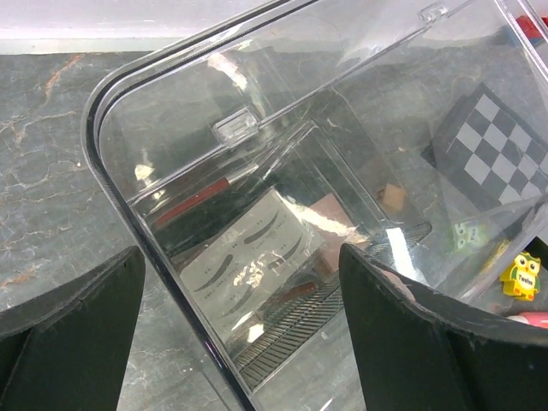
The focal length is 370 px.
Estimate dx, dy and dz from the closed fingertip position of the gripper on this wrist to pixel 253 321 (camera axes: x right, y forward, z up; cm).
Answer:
(-1.0, 25.2, -10.7)

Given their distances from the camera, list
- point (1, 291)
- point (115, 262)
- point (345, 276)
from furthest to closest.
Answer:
point (1, 291), point (345, 276), point (115, 262)

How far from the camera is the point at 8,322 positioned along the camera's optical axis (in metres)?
0.07

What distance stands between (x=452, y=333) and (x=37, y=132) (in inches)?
18.93

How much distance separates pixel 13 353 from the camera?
6.0 centimetres

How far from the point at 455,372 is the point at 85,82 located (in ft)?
1.65

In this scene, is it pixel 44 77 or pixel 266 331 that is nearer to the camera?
pixel 266 331

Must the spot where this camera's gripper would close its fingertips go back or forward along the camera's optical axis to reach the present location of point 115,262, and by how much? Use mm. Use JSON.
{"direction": "back", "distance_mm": 32}

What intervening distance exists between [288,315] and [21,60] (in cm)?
44.5

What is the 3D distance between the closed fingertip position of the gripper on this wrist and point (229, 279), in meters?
0.26

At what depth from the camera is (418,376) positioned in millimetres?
83

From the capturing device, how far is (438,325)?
0.247 ft

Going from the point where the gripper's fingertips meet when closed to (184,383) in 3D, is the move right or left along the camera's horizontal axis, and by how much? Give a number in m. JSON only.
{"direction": "left", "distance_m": 0.087}

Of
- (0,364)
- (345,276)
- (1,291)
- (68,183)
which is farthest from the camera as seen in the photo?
(68,183)

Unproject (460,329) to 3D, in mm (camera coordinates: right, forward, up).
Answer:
(34, 70, -22)

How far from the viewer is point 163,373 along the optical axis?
1.320 feet

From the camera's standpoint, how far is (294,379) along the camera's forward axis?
0.45 metres

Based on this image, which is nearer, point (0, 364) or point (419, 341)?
point (0, 364)

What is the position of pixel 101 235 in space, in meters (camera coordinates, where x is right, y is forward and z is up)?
(-0.200, 0.414, -0.034)

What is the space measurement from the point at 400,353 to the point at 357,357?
0.04 metres

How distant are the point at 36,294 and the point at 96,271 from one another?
0.34m

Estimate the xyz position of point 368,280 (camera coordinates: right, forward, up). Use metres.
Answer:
(0.028, 0.115, -0.023)

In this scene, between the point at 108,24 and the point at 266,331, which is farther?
the point at 108,24

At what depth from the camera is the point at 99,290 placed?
0.10 meters

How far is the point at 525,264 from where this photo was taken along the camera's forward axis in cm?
58.2

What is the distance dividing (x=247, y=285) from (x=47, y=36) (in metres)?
0.40

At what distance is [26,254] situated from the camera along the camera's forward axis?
1.262 ft
